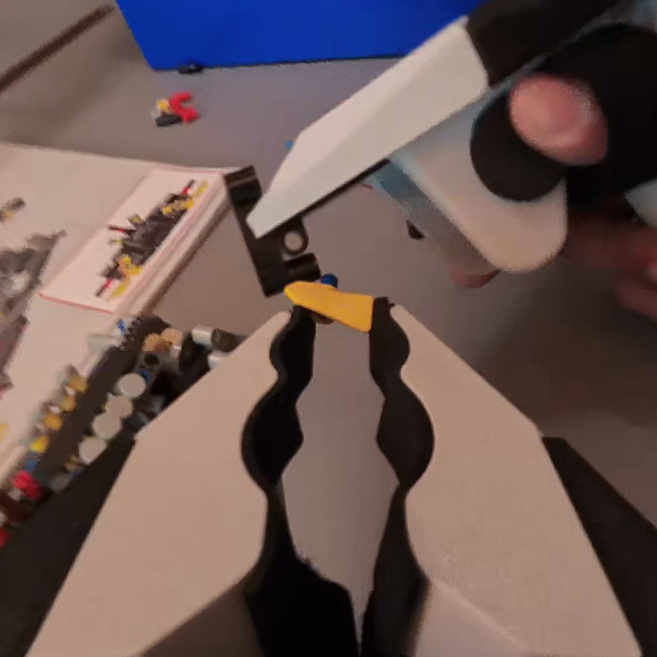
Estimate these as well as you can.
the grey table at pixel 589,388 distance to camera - 0.208 metres
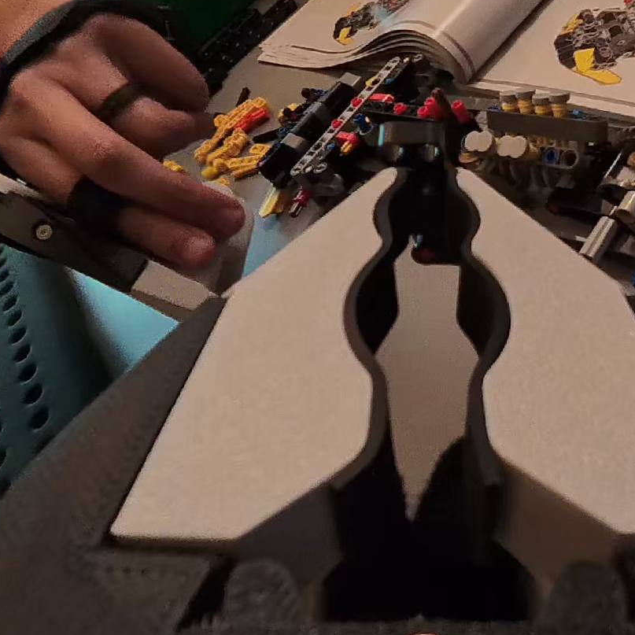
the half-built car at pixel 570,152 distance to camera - 0.202 metres
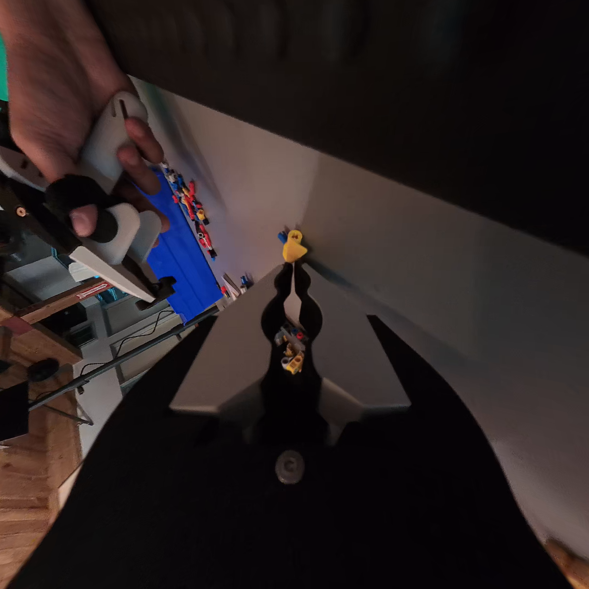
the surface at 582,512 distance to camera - 0.075 metres
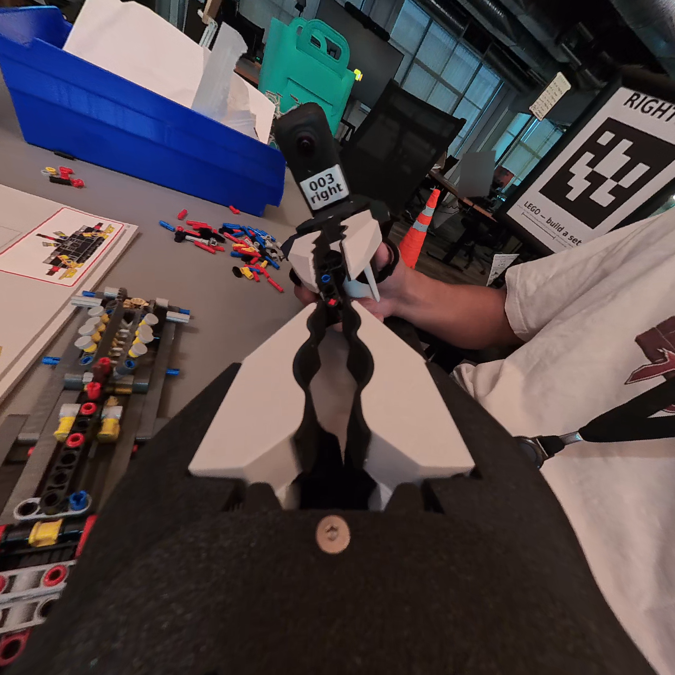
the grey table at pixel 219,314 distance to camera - 0.268 metres
